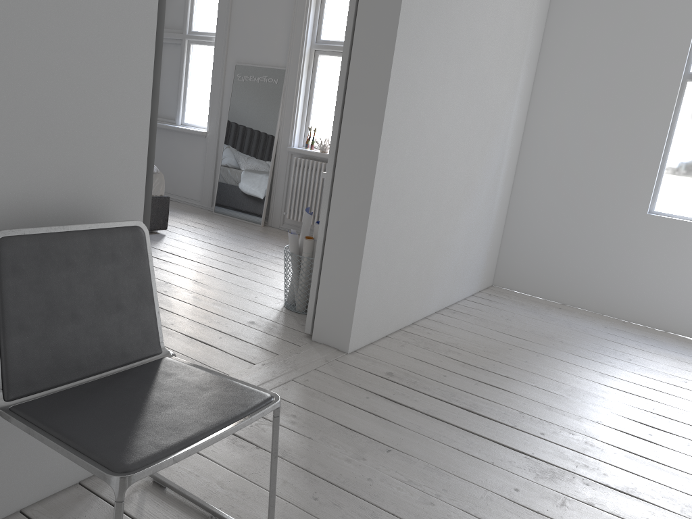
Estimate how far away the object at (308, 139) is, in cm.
574.6
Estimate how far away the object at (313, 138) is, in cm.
569.1
